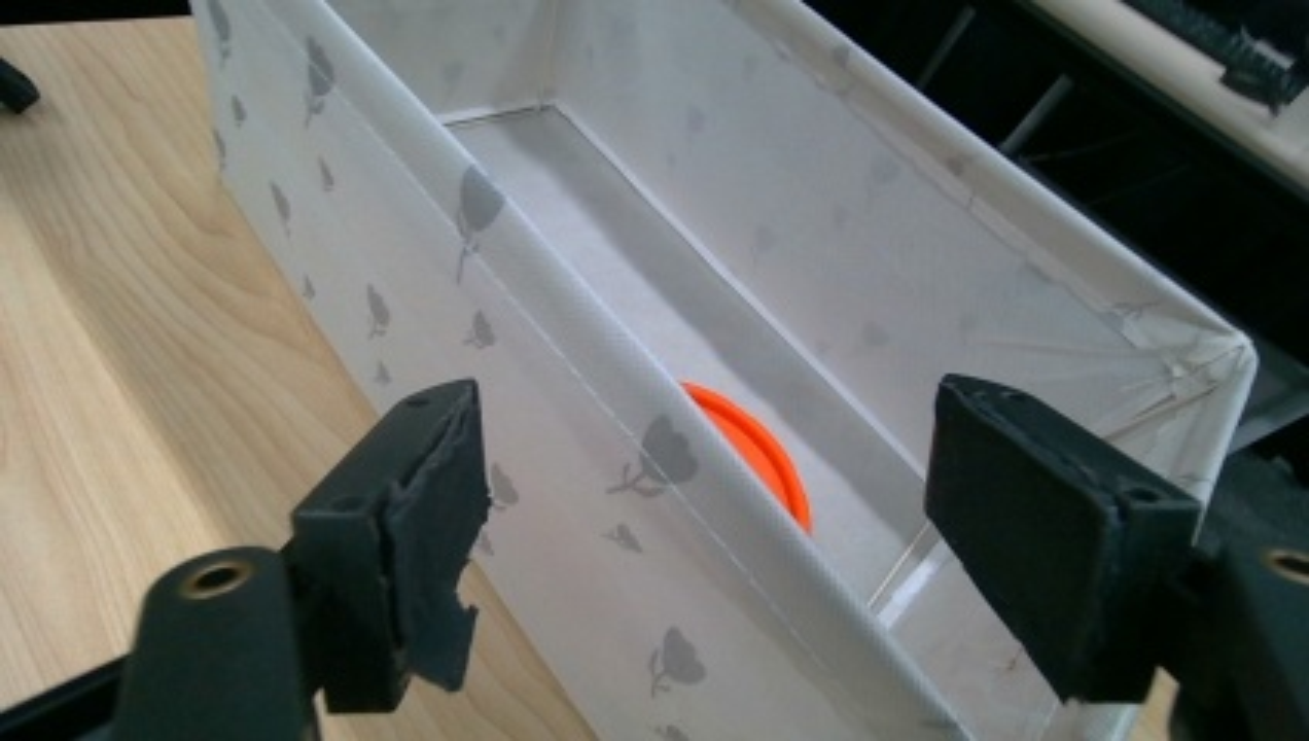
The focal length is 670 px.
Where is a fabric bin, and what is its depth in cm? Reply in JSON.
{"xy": [594, 199], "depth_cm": 50.9}
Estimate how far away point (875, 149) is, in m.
0.394
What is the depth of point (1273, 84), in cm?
107.6
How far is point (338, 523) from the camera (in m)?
0.065
